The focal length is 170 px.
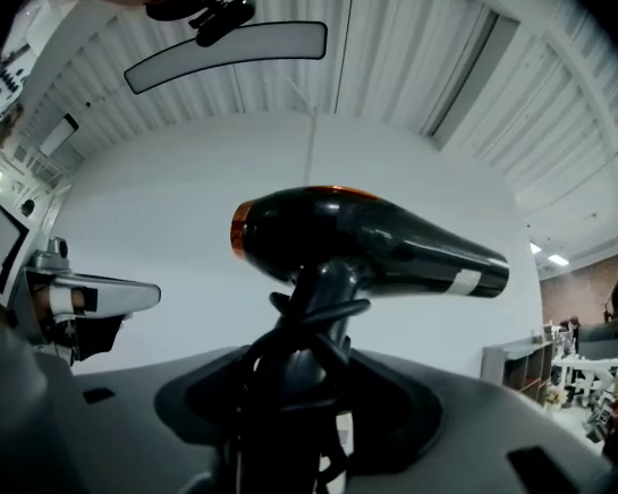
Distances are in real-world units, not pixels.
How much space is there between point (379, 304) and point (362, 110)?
4.643ft

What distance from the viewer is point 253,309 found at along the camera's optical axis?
0.62 m

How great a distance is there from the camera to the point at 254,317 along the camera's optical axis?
61.3 cm

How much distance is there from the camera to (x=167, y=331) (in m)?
0.56

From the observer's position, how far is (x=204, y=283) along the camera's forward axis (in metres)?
0.65

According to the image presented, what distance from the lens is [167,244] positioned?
2.334 ft

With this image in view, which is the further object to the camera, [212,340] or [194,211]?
[194,211]

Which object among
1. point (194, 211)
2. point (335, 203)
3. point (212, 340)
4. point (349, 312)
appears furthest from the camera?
point (194, 211)

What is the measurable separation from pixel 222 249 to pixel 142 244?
529 mm

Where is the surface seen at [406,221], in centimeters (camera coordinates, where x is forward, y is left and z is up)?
(11.6, -7.1, 1.9)

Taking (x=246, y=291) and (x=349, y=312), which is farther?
(x=246, y=291)

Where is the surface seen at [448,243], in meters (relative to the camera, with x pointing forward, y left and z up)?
(0.115, -0.110, 0.005)

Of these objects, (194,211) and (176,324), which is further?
(194,211)

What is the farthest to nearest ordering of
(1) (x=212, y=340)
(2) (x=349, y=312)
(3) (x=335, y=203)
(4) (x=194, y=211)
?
(4) (x=194, y=211) → (1) (x=212, y=340) → (3) (x=335, y=203) → (2) (x=349, y=312)

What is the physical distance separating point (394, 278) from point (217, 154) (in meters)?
1.24

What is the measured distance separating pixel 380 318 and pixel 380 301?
0.230ft

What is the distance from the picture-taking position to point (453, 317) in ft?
2.13

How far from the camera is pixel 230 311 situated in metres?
0.62

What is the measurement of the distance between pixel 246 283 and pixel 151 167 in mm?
1226

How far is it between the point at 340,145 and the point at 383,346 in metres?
1.14

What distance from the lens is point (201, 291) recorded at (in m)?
0.64

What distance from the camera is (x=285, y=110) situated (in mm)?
1189

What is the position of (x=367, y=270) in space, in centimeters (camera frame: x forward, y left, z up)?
(10.9, -3.9, -1.5)
